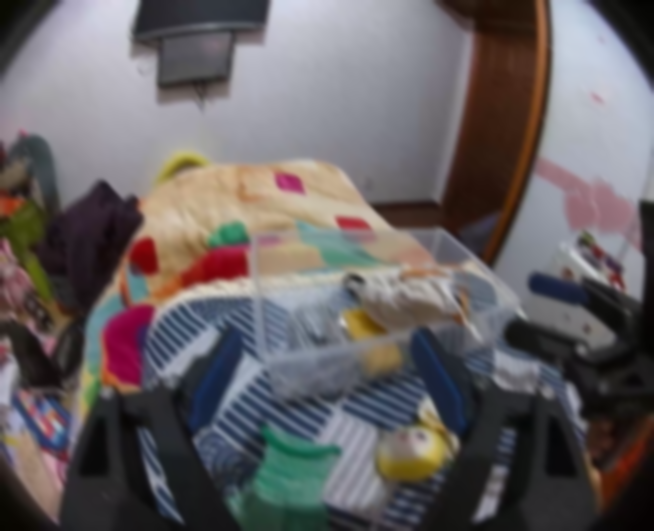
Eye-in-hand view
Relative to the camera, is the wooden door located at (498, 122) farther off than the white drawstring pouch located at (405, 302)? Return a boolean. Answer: true
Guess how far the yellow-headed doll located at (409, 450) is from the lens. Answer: about 5.0 in
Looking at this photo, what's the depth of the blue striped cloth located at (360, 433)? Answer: about 6.6 in
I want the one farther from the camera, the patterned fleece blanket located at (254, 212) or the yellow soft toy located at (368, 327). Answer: the patterned fleece blanket
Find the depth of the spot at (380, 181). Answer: about 75.5 in
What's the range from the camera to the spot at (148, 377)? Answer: about 7.1 in
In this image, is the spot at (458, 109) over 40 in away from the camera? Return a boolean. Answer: true
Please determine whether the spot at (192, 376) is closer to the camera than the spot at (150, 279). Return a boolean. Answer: true
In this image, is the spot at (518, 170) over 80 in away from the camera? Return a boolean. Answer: false
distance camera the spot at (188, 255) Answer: about 20.0 in
